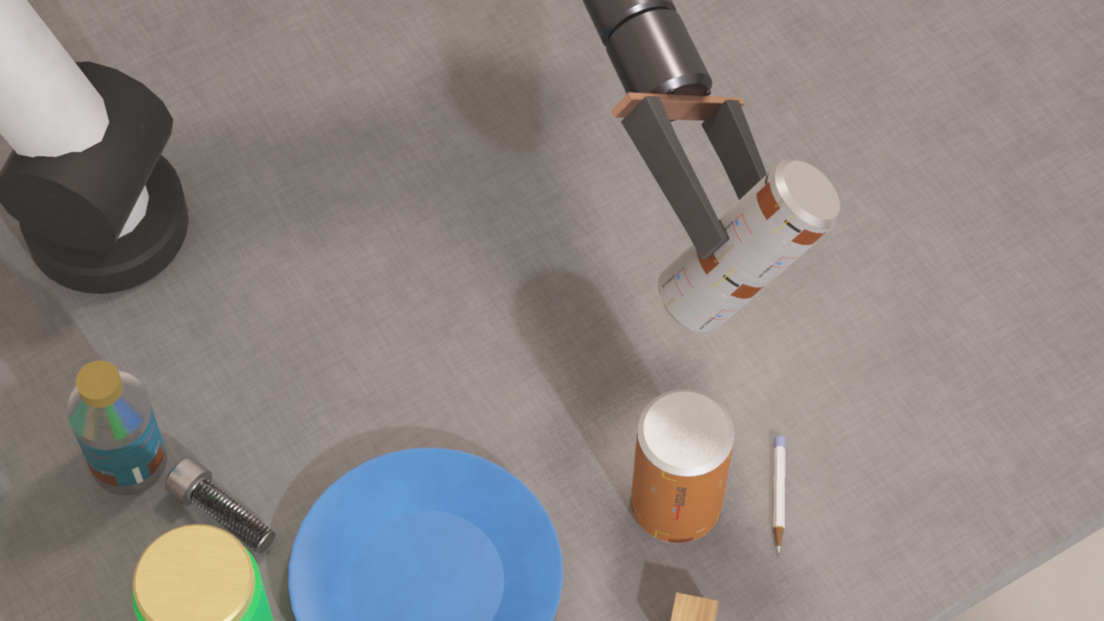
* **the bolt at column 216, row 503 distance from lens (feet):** 5.0
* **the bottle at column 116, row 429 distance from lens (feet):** 4.8
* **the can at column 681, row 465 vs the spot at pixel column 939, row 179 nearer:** can at column 681, row 465
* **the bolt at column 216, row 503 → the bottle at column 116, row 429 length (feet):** 0.3
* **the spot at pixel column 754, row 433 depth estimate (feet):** 5.2
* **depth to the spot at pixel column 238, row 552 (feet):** 4.5
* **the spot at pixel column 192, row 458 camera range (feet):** 5.1
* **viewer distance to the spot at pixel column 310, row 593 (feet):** 4.9
